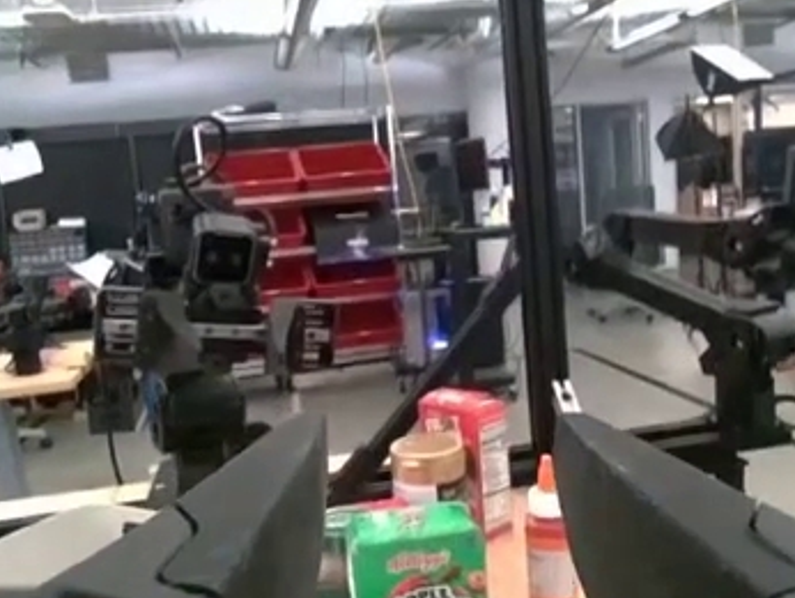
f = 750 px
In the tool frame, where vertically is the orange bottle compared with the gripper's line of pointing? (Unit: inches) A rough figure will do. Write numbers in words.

Eleven inches down

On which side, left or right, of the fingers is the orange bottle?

Right

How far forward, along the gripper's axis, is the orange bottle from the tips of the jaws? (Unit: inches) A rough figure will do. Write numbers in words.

Thirteen inches

